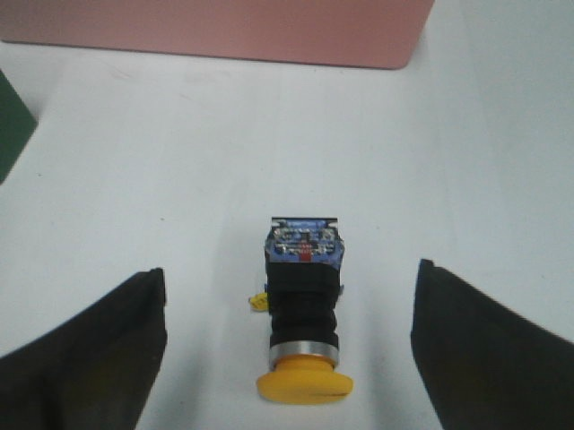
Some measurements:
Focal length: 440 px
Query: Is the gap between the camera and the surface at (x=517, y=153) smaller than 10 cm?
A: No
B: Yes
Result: A
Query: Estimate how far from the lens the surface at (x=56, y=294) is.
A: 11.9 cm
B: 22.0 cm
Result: B
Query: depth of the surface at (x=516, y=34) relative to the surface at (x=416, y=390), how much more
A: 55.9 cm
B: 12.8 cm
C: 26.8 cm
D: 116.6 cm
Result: B
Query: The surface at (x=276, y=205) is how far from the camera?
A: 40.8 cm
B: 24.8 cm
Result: B
